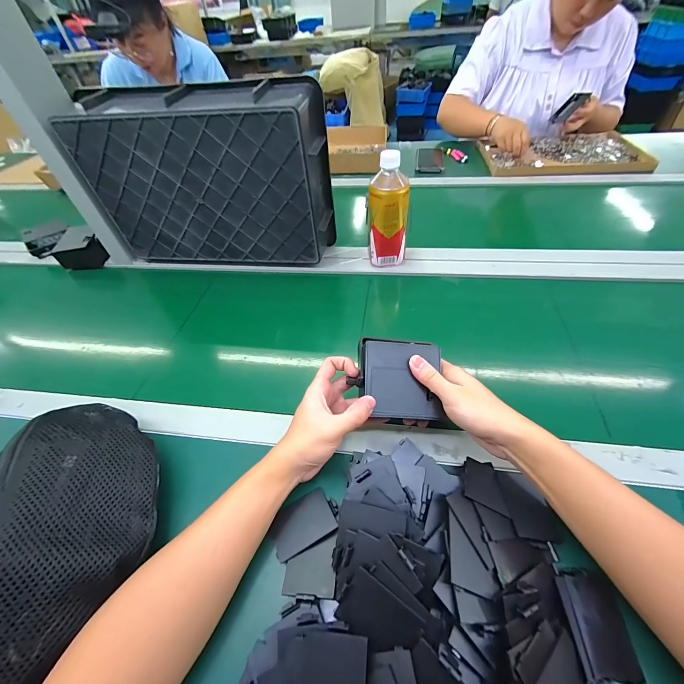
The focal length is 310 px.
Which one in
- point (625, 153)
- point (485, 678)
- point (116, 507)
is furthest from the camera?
point (625, 153)

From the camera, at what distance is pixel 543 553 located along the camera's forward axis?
27.8 centimetres

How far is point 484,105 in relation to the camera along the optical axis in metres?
1.005

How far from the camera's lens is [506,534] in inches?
10.87

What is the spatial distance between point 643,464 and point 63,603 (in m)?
0.540

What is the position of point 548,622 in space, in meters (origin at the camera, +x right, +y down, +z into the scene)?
(0.159, 0.216, 0.240)

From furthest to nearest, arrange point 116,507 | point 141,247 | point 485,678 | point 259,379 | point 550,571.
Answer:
point 259,379, point 141,247, point 116,507, point 550,571, point 485,678

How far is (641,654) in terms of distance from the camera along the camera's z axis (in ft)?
0.780

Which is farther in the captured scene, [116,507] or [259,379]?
[259,379]

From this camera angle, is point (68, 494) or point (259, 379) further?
point (259, 379)

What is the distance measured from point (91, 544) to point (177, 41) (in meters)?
1.438

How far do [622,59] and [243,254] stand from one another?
1285 mm

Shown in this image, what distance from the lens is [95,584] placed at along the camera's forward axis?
0.815 feet

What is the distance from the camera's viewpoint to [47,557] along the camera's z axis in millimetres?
244

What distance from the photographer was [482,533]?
0.901ft

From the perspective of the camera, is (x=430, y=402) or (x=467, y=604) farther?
(x=430, y=402)

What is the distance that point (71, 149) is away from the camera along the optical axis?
486mm

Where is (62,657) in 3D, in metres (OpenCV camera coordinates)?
(-0.190, 0.215, 0.214)

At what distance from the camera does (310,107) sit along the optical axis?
0.458m

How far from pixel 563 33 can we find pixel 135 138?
116.8 centimetres

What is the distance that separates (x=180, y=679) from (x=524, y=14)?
151.0 centimetres

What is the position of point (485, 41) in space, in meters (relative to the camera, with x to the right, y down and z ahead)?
(0.429, -0.894, 0.931)

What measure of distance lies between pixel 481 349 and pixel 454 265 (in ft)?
0.538
